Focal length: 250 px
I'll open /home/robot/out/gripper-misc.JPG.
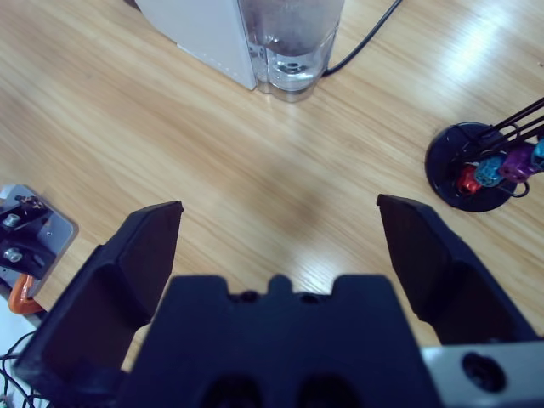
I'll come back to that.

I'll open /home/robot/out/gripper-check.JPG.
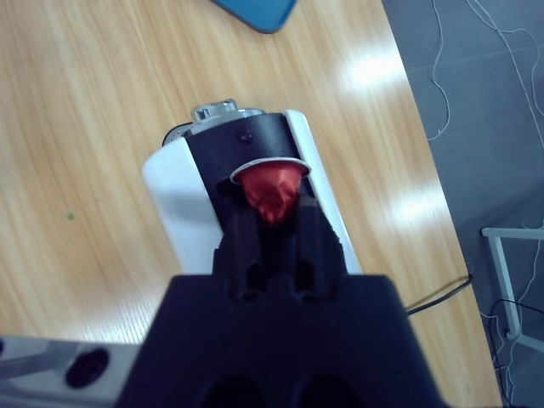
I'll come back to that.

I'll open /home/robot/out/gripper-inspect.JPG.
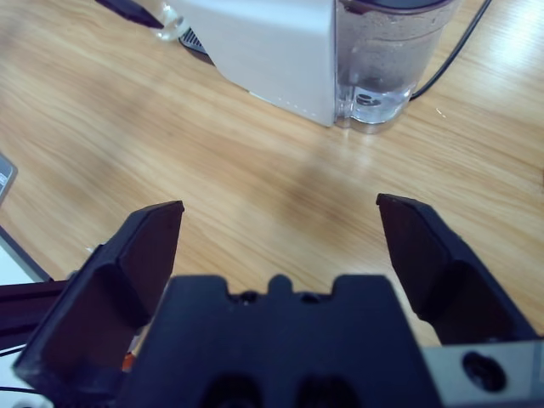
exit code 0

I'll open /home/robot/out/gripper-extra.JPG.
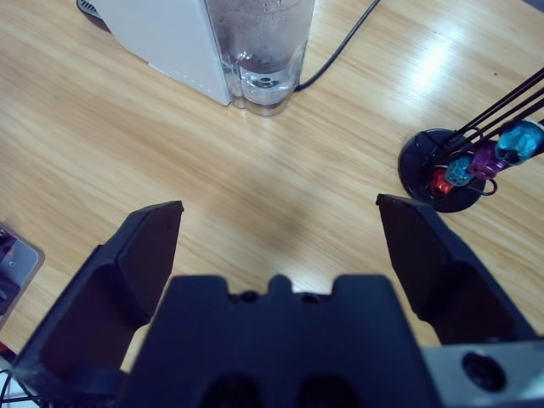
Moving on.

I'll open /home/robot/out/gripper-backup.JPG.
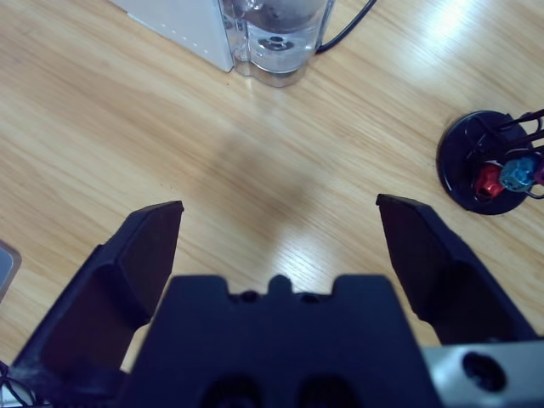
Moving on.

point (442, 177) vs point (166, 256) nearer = point (166, 256)
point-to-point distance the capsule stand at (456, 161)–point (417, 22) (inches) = 6
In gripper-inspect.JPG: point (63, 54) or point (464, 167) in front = point (464, 167)
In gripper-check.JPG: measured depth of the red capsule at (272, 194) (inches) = 4
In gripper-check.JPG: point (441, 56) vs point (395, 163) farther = point (441, 56)
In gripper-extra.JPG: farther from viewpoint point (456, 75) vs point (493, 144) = point (456, 75)
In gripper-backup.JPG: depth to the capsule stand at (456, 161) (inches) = 10
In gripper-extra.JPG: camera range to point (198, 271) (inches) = 12
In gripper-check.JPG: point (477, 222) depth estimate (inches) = 61
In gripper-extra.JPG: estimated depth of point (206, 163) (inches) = 13
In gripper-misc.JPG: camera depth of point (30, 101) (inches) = 13
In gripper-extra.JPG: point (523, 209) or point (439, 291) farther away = point (523, 209)
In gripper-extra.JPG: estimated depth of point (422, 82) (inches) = 14
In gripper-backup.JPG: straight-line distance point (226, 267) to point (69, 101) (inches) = 9
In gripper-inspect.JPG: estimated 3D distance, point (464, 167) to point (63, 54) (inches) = 26
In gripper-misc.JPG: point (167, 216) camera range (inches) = 4
